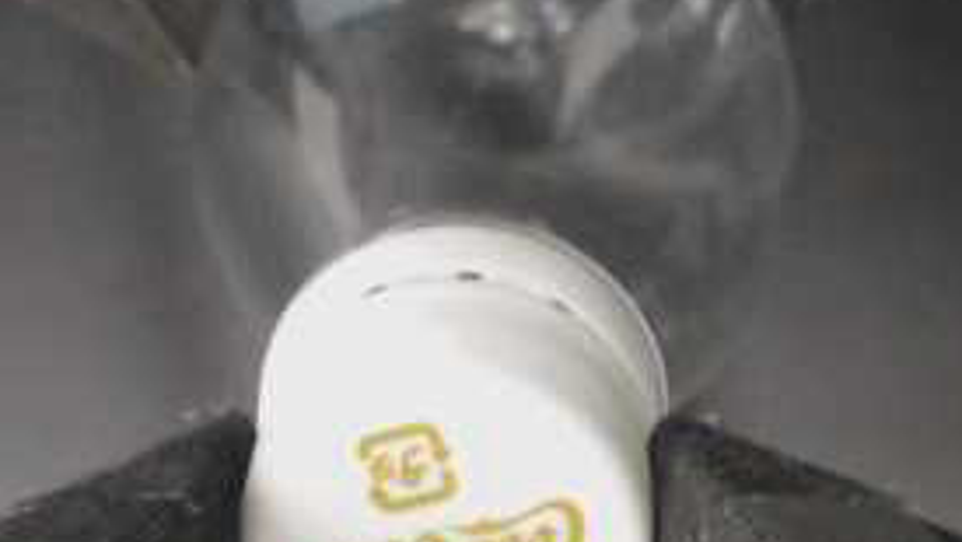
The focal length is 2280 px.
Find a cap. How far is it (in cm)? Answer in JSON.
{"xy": [463, 393], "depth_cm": 15.0}
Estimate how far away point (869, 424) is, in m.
0.353
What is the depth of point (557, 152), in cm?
20.3
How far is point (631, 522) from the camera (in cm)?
15.3
